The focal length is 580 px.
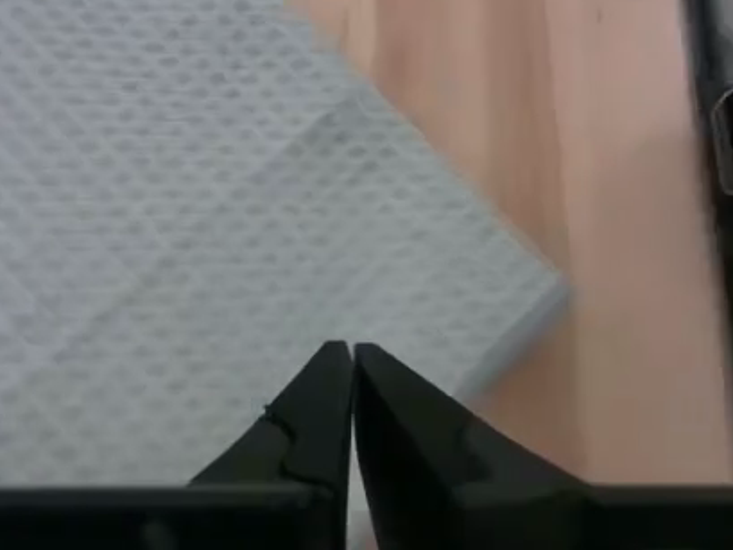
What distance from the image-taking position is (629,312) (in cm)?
22.0

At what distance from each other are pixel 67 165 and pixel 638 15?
24.1 centimetres

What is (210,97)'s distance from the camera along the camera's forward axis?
0.184 m

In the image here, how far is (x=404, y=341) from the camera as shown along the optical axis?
18.7 centimetres

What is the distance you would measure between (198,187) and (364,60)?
0.079m

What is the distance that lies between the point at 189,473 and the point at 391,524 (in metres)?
0.094

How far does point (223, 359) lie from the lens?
16.6 centimetres

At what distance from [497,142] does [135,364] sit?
0.148 meters

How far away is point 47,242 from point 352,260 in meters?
0.092

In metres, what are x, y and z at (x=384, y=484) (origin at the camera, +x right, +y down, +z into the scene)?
(0.002, 0.029, 0.082)

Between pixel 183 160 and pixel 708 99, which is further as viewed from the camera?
pixel 708 99

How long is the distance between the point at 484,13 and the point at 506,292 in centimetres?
11.3

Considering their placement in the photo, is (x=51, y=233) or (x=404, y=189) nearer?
(x=51, y=233)

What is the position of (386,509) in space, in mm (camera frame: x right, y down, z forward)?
(2, 33, 82)

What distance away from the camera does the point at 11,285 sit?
15.0cm

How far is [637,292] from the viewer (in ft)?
0.734

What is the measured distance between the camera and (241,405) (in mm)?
164

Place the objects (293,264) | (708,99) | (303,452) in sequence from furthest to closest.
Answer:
1. (708,99)
2. (293,264)
3. (303,452)

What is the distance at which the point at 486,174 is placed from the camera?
214mm

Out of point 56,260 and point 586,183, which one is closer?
point 56,260

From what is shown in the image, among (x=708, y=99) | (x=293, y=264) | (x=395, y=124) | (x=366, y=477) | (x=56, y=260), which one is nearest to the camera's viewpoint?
(x=366, y=477)

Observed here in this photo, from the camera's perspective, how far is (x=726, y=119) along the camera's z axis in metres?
0.238

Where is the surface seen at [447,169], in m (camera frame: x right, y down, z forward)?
(0.028, -0.037, 0.209)
